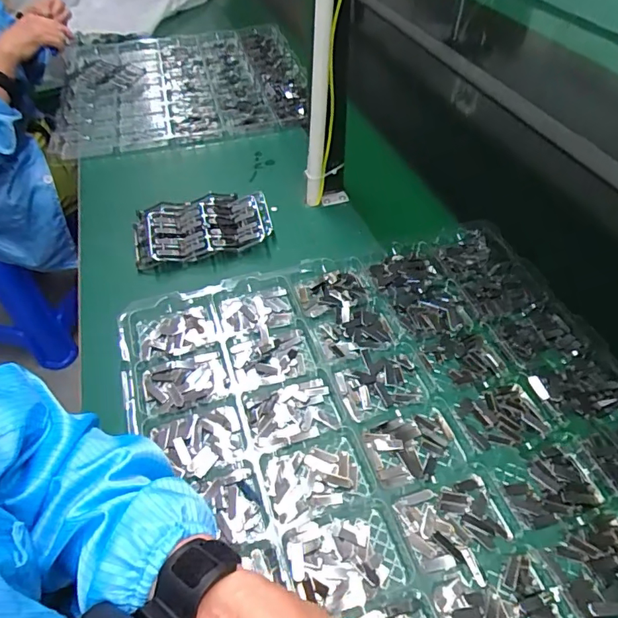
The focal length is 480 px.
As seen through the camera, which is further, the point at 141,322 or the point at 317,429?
the point at 141,322

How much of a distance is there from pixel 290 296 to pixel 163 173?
38.1 cm

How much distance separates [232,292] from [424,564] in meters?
0.354

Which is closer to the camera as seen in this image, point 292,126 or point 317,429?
point 317,429

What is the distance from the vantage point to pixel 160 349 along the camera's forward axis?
528mm

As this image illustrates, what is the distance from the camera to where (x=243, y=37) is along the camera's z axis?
1171mm

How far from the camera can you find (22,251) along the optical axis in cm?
117.7

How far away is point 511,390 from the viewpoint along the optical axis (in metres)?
0.485

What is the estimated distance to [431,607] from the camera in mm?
359

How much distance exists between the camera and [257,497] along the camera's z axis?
0.416 meters

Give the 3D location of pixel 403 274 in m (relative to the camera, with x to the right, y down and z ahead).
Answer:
(0.118, -0.043, 0.594)

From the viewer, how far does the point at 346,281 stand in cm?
59.0

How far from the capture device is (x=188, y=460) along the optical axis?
437mm

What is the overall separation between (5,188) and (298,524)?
3.502 ft

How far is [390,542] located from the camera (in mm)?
392

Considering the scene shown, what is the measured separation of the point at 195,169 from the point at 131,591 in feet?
2.215

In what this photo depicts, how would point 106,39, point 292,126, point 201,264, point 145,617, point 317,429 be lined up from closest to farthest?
point 145,617
point 317,429
point 201,264
point 292,126
point 106,39

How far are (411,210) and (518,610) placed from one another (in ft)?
2.009

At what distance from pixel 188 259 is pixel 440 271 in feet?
1.054

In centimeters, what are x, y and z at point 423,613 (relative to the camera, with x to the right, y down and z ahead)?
(8.6, 22.7, 35.6)

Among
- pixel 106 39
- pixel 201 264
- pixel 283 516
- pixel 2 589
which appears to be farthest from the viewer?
pixel 106 39

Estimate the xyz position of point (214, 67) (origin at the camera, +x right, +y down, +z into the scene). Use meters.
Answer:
(-0.209, -0.535, 1.059)

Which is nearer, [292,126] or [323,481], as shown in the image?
[323,481]
